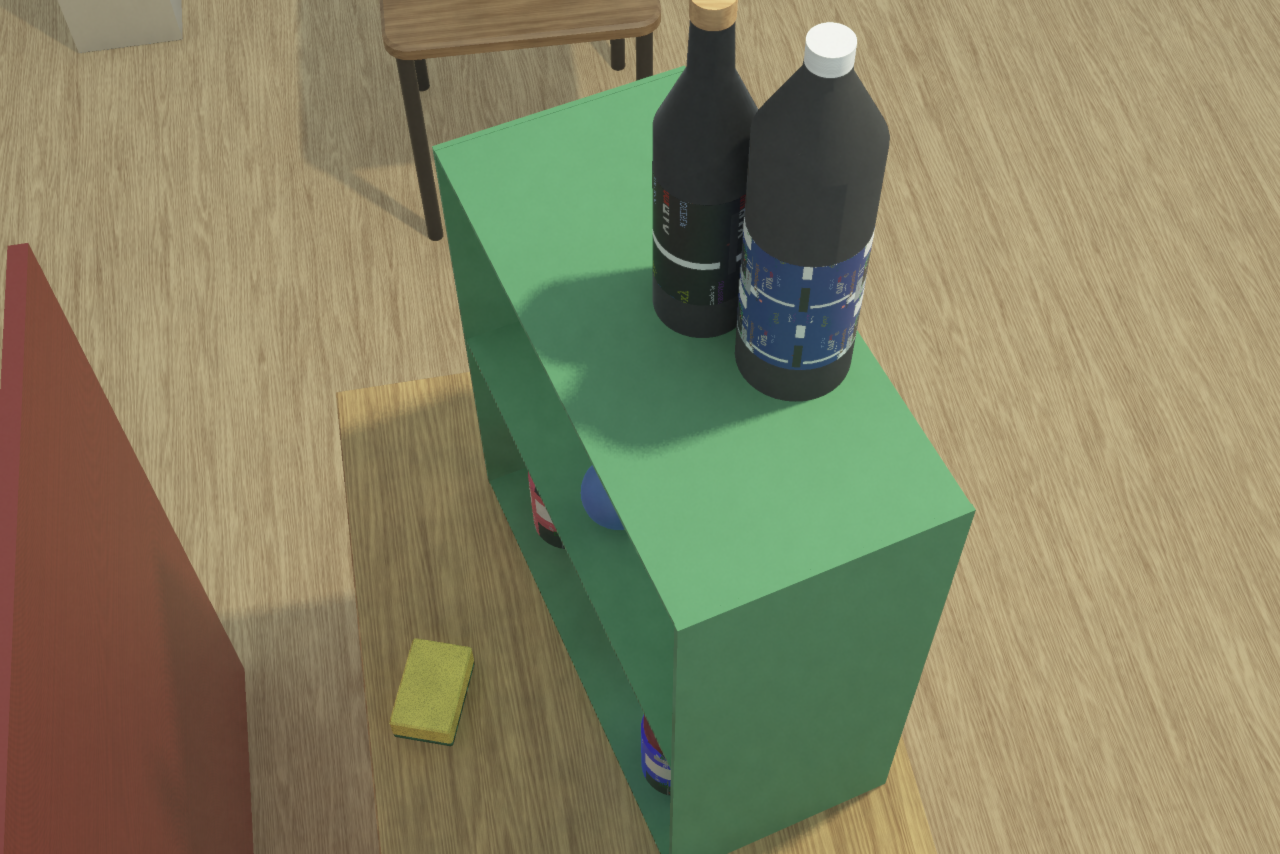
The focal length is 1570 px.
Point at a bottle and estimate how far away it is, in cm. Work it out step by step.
Position in the image: (809, 222)
Endpoints: (745, 200), (875, 223)
Apparent span = √((875 - 745)² + (223 - 200)²) = 132 px
Physical span ≈ 8.6 cm
Depth = focal length × physical span / apparent span = 1570 × 8.6 / 132 = 102.3 cm
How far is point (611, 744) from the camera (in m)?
1.56
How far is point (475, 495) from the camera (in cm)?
173.2
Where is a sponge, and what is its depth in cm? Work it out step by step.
Position in the image: (432, 692)
Endpoints: (419, 740), (444, 643)
Apparent span = √((444 - 419)² + (740 - 643)²) = 100 px
Physical span ≈ 10.1 cm
Depth = focal length × physical span / apparent span = 1570 × 10.1 / 100 = 158.6 cm
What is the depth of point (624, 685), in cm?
159.8
